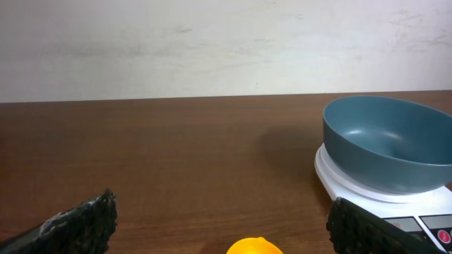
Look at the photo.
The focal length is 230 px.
Compute the distance between the fingertips and the scale seen at <418, 212>. Use millimeters. Return JSON.

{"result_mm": 292}

